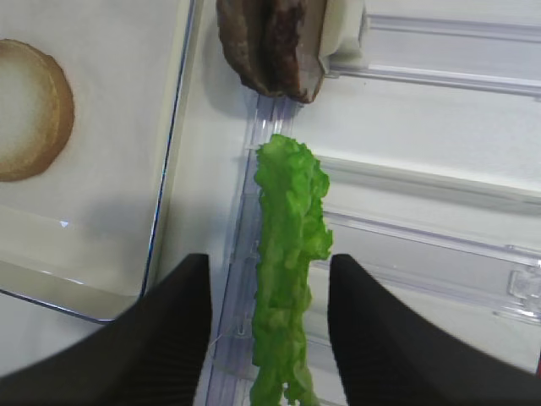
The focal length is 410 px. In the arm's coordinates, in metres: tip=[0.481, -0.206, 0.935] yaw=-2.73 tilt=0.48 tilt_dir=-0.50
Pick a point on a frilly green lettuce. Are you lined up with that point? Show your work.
Frilly green lettuce: at (292, 255)
Going straight down, the gripper lands at: (292, 260)
Gap right in the picture ≈ 0.000 m
Gap up in the picture ≈ 0.002 m
Picture right, in the arm's axes = (cos(yaw), sin(yaw)) = (cos(-2.73), sin(-2.73)) = (-0.916, -0.400)
Picture up, in the arm's axes = (-sin(yaw), cos(yaw)) = (0.400, -0.916)
Move = gap right × picture right + gap up × picture up = 0.000 × (-0.916, -0.400) + 0.002 × (0.400, -0.916) = (0.001, -0.002) m
Target = tip + move = (0.481, -0.206) + (0.001, -0.002) = (0.482, -0.208) m
Length of the move = √(0.001² + (-0.002)²) = 0.002 m
Lined up (within 0.02 m)? 0.002 < 0.02, so yes
